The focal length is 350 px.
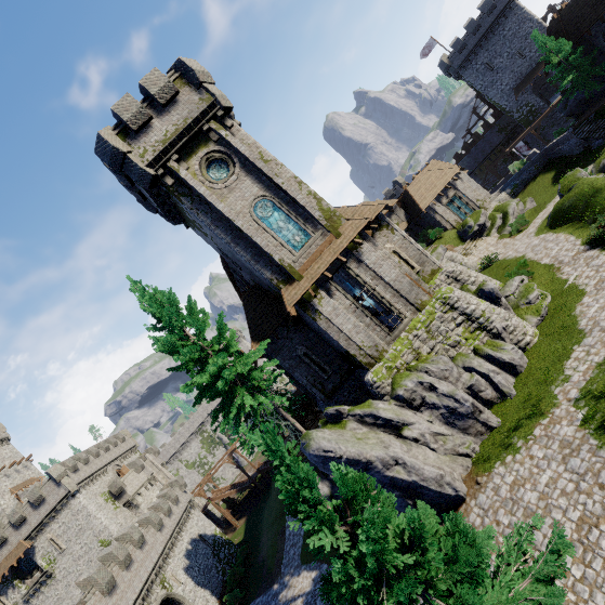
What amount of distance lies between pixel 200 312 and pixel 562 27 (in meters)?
48.3

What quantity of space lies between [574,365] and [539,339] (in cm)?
334

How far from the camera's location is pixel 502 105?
56239mm

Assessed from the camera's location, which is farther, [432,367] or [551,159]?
[551,159]

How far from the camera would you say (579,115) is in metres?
40.0

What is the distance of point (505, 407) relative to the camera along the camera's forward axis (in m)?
16.6

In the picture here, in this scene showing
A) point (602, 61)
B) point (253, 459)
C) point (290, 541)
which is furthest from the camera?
point (253, 459)

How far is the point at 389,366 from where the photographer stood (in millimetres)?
18885

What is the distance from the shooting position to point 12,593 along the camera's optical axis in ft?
126

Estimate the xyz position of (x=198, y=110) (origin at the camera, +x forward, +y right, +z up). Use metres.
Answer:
(20.09, -6.04, 11.02)

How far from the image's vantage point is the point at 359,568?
22.9 ft

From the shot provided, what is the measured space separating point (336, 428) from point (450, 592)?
10.2 meters

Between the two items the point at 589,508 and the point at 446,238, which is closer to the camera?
the point at 589,508

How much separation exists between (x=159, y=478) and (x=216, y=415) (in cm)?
4117

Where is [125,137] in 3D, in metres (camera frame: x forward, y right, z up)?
(19.44, -10.06, 9.27)

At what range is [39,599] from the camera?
126ft

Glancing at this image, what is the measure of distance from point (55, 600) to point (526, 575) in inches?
2132

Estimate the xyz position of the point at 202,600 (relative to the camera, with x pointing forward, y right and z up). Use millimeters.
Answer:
(30547, -9200, -27356)

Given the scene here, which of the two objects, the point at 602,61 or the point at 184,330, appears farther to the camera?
the point at 602,61

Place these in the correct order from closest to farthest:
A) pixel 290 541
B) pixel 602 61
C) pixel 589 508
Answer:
pixel 589 508, pixel 290 541, pixel 602 61

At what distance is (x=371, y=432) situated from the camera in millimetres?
17227

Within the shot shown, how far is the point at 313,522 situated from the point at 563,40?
49.7 metres

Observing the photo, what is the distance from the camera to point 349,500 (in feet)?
26.9
